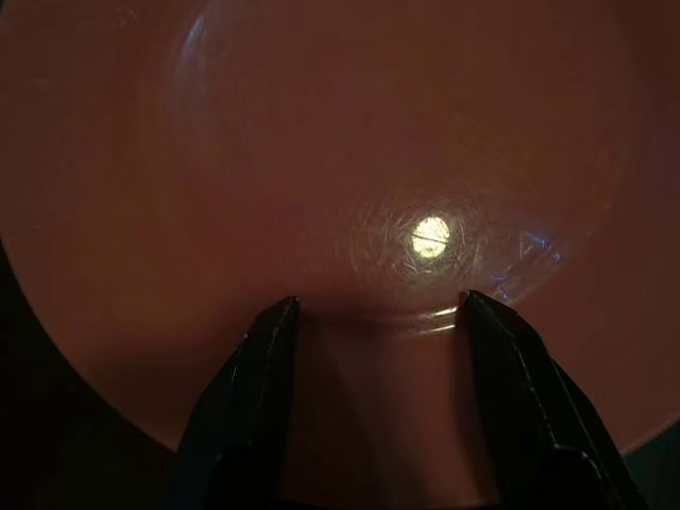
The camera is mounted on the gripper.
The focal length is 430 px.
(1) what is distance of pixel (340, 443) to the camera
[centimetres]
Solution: Pixel (340, 443) sits 9.3 cm from the camera.
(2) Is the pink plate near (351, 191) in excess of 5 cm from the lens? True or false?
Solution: True
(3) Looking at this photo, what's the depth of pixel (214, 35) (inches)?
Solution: The distance between the lens and pixel (214, 35) is 4.3 in.
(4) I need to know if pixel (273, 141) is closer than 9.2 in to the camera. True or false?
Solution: True
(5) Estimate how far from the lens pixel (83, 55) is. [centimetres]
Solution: Looking through the camera, pixel (83, 55) is about 10.3 cm away.
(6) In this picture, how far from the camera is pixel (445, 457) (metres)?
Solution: Pixel (445, 457) lies at roughly 0.090 m from the camera.
